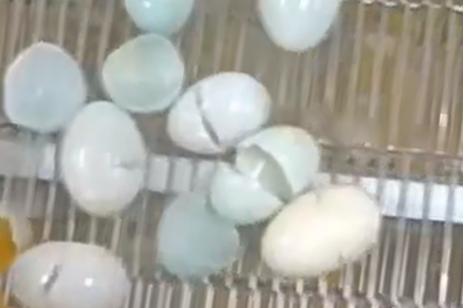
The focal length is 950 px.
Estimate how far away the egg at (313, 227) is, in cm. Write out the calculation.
Edge pixels: (262, 263), (376, 203)
Actual span ~ 6.7 cm
Span in pixels = sqrt((376 - 262)**2 + (263 - 203)**2) = 129 px
Depth = focal length * actual span / span in pixels = 950 * 6.7 / 129 = 49.3 cm
